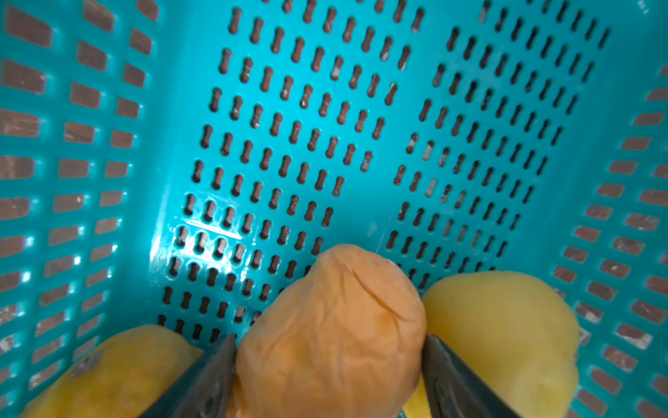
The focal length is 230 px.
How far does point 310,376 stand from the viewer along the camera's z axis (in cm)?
7.3

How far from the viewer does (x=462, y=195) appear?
0.127 metres

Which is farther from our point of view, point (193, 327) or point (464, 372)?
point (193, 327)

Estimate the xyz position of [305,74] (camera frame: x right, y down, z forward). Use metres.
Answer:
(-0.013, -0.054, 0.102)

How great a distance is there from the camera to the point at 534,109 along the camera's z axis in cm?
11.9

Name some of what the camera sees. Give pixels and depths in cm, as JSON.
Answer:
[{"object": "wrinkled orange potato", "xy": [332, 311], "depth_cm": 7.8}, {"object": "smoother pale yellow potato", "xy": [506, 325], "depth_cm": 8.9}]

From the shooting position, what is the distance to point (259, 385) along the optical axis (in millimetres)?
73

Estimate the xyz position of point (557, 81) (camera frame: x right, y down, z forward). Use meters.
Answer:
(0.108, -0.057, 0.118)

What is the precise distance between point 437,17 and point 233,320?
166 millimetres

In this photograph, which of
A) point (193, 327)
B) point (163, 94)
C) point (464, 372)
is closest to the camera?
point (464, 372)

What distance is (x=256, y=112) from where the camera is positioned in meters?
0.105

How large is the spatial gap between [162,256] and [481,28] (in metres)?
0.177

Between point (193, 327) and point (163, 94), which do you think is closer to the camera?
point (163, 94)

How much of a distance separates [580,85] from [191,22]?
0.180 meters

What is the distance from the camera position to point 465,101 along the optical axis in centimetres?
11.7

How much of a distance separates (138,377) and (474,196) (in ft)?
0.526

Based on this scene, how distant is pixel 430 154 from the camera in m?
0.117

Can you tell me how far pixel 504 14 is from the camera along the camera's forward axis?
0.111m
